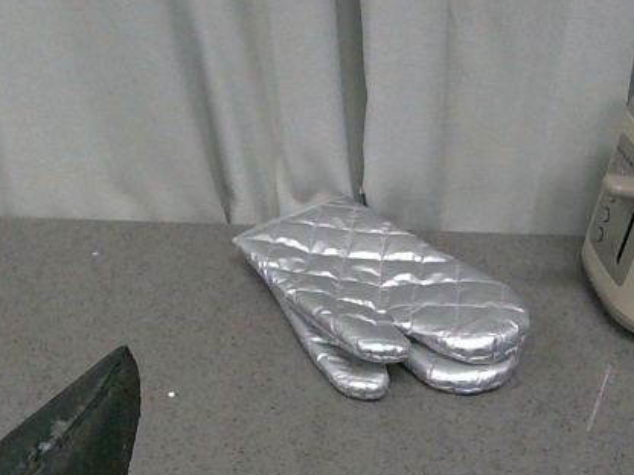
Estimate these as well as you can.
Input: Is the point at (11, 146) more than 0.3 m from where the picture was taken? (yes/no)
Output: yes
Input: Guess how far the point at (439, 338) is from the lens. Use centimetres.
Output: 47.6 cm
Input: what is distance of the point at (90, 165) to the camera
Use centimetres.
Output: 66.3 cm
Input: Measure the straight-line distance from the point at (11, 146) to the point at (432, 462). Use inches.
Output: 21.0 in
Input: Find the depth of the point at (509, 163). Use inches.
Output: 25.4 in
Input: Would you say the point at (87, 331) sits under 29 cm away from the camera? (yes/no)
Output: no
